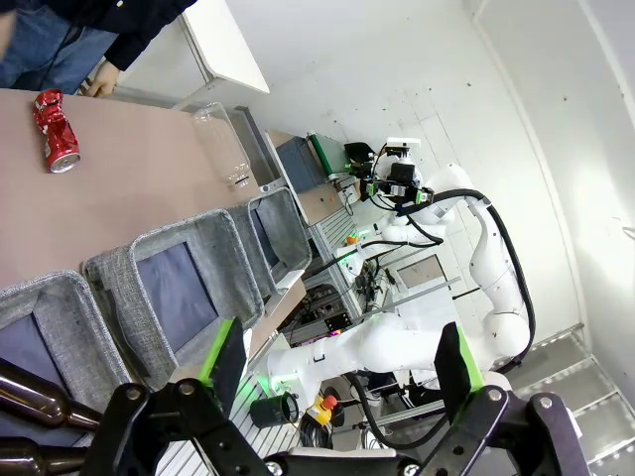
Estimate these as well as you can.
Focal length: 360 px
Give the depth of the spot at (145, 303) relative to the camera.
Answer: Approximately 15.2 inches
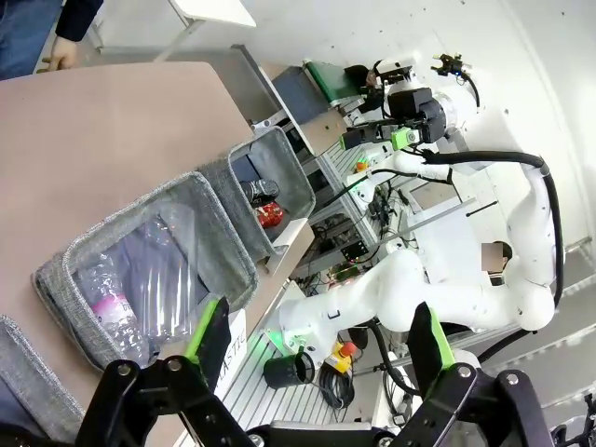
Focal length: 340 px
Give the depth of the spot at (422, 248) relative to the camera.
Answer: Approximately 56.4 inches
